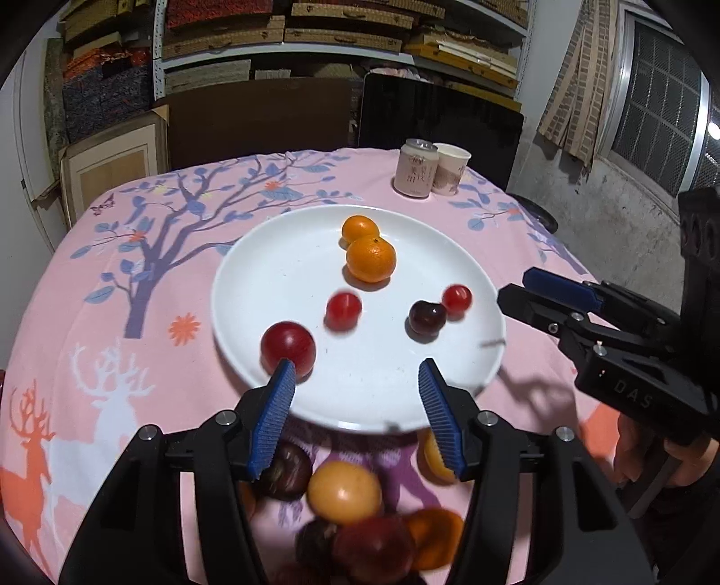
Can you tell me whether the spot at (480,123) or the spot at (186,159) is closer to the camera? Tell me briefly.
It's the spot at (186,159).
How far into the scene is the spot at (351,128), counting from the camera? Tell me briefly.
It's 1.119 m away.
Distance of the spot at (586,365) from the lens? Tell me briefly.
0.078 m or so.
How far is the spot at (528,478) from me, looking through this camera? Tell me briefly.
It's roughly 0.150 m from the lens.
Could you check which is nearer to the camera, the spot at (443,201) or the spot at (552,280)? Tell me briefly.
The nearer one is the spot at (552,280).
